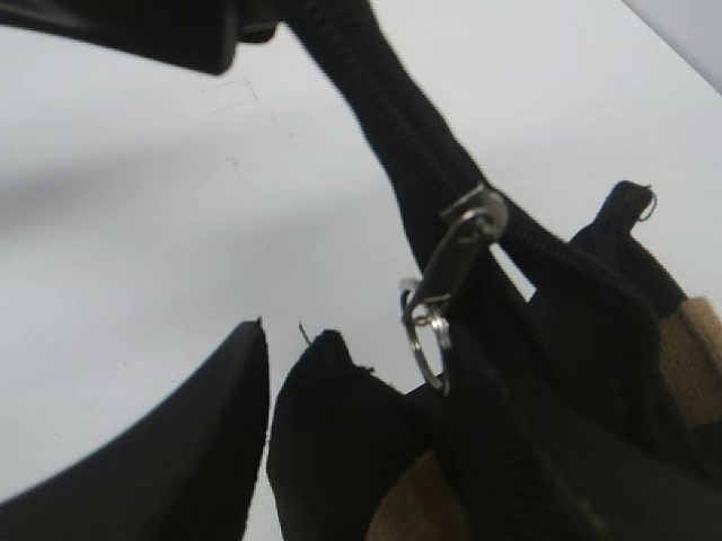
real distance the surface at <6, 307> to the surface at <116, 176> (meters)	0.10
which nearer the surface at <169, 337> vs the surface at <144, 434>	surface at <144, 434>
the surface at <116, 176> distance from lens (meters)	0.37
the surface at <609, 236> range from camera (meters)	0.13
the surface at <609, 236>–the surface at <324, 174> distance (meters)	0.25
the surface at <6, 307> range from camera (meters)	0.33
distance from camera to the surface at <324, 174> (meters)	0.37
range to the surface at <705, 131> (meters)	0.36
